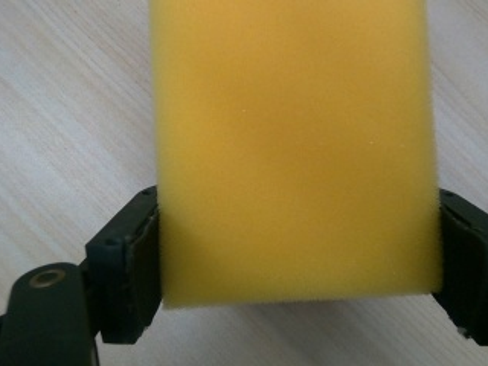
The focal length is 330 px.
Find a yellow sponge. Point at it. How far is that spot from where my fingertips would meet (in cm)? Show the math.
Where the fingertips would meet: at (291, 202), depth ≈ 11.2 cm
Yellow sponge: at (298, 199), depth ≈ 7.9 cm
Ahead = object depth - fingertip depth = 7.9 - 11.2 = -3.3 cm
Right of the fingertips ≈ -0.1 cm
Down from the fingertips ≈ -0.3 cm
Distance = sqrt(ahead^2 + right^2 + down^2) = sqrt((-3.3)^2 + (-0.1)^2 + (-0.3)^2) = 3.3 cm
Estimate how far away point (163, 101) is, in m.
0.080
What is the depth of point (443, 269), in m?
0.080
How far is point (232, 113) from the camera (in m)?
0.079
